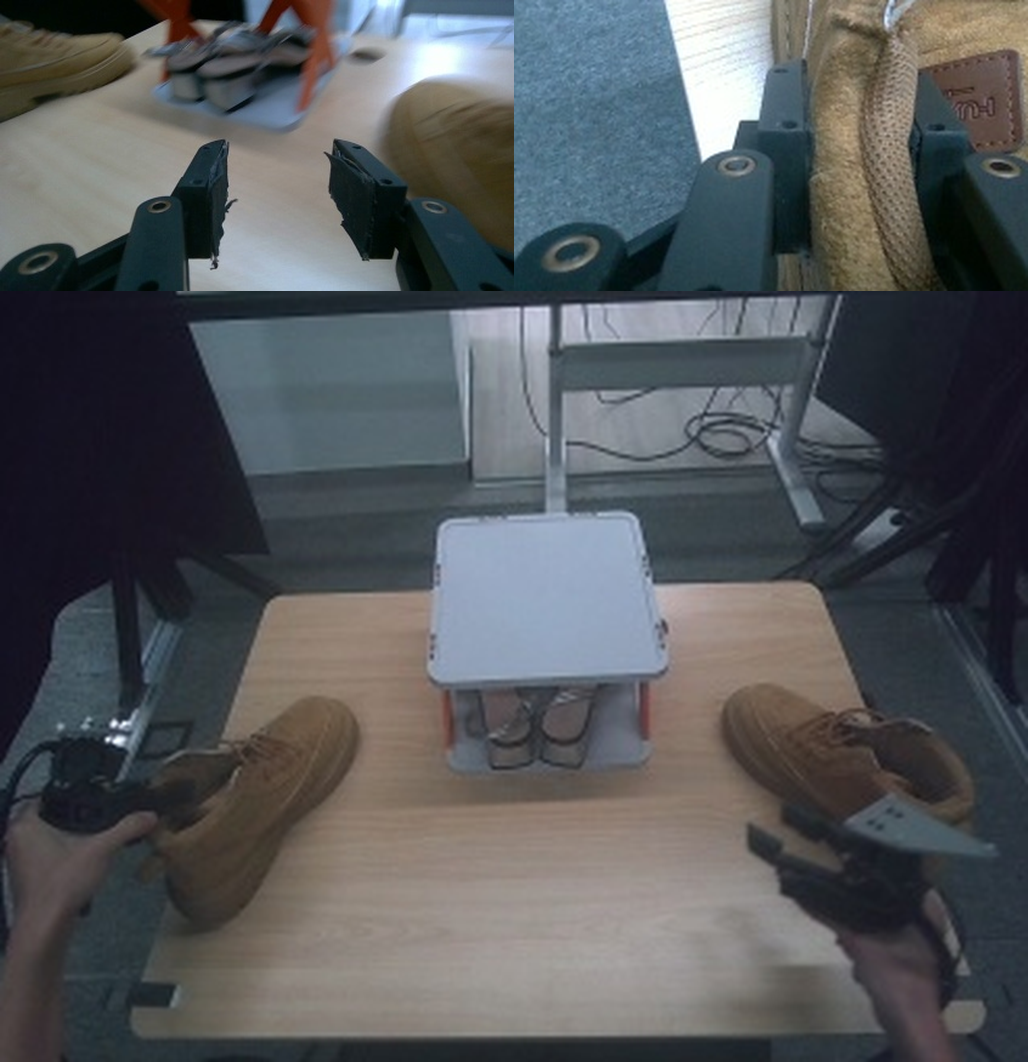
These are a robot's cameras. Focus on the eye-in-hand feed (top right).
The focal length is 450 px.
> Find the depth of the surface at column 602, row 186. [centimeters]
81.3
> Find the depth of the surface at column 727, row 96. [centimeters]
21.5
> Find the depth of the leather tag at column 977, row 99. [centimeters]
9.9
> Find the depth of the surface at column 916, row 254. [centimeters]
7.4
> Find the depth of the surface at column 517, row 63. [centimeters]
85.2
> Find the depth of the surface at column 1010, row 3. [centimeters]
13.2
